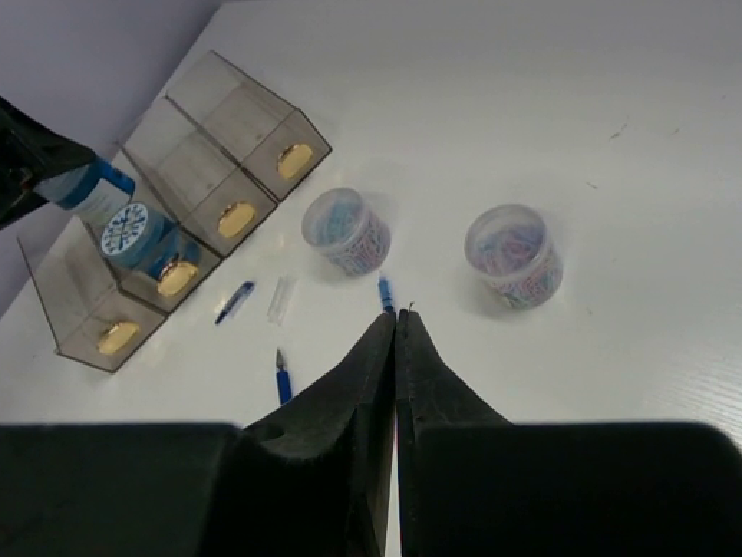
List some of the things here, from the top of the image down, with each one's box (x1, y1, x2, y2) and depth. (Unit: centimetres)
1. clear compartment organizer: [166, 52, 332, 201]; 53.6 cm
2. clear compartment organizer: [122, 99, 277, 256]; 64.7 cm
3. clear plastic cup: [301, 188, 390, 276]; 47.3 cm
4. clear plastic cup: [465, 205, 563, 309]; 39.2 cm
5. clear compartment organizer: [19, 217, 220, 372]; 51.3 cm
6. clear plastic tube: [267, 276, 296, 326]; 51.6 cm

